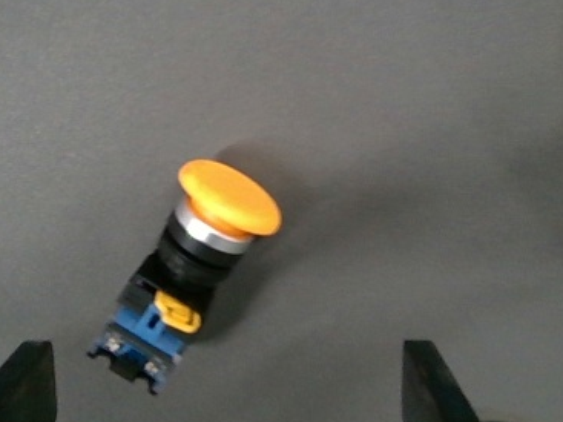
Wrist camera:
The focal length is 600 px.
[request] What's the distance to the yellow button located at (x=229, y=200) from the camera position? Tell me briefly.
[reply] Close to 7.9 inches.
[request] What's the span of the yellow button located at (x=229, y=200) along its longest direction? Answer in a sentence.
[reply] It's about 1.5 inches long.
